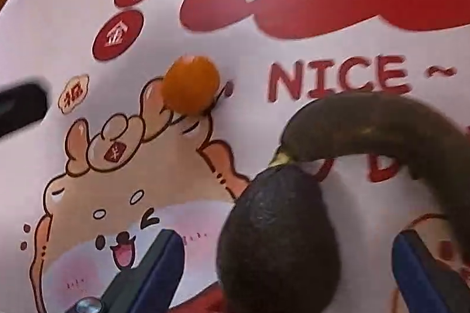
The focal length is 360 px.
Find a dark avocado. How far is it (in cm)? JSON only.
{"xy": [278, 264], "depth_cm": 13.9}
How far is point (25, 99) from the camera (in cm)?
11.1
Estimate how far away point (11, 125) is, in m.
0.104
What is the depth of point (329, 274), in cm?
14.5
